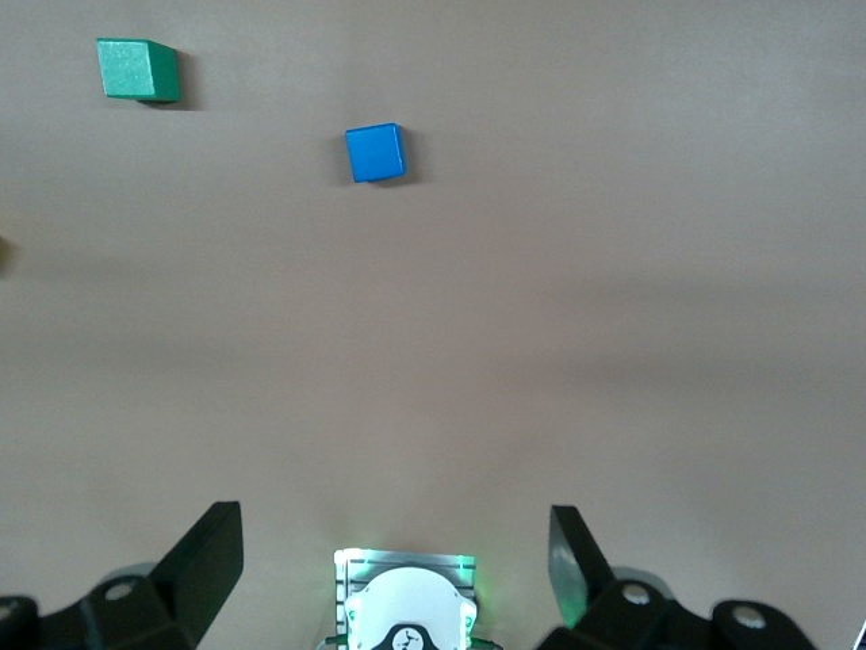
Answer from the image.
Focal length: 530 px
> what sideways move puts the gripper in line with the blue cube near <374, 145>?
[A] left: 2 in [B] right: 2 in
A
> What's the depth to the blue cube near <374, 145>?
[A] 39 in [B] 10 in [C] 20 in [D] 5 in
C
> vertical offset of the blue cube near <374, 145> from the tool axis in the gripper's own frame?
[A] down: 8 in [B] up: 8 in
B
